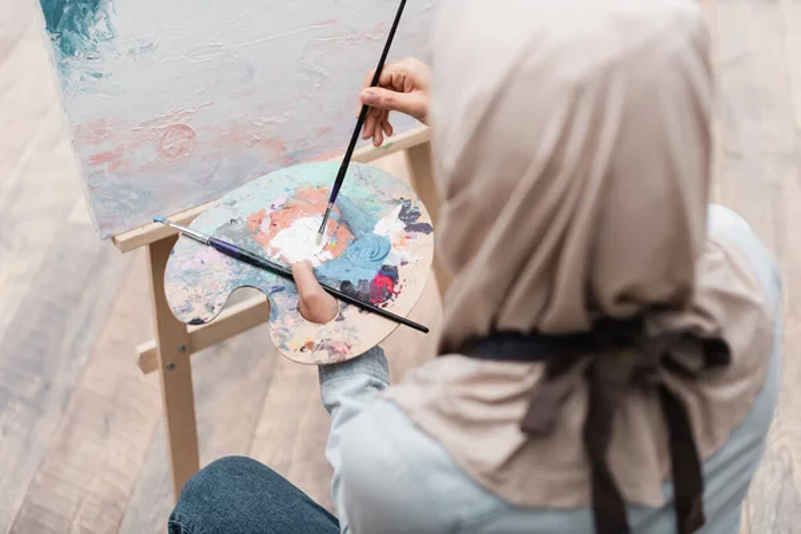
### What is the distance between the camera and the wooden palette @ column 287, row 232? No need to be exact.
Around 132 centimeters

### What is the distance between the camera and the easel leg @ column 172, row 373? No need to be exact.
Around 151 centimeters

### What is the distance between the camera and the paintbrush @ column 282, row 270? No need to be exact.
Around 127 centimeters

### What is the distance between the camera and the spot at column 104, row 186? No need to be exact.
Around 137 centimeters

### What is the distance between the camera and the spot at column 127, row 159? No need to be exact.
Around 137 centimeters

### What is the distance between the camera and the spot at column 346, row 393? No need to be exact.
Around 118 centimeters

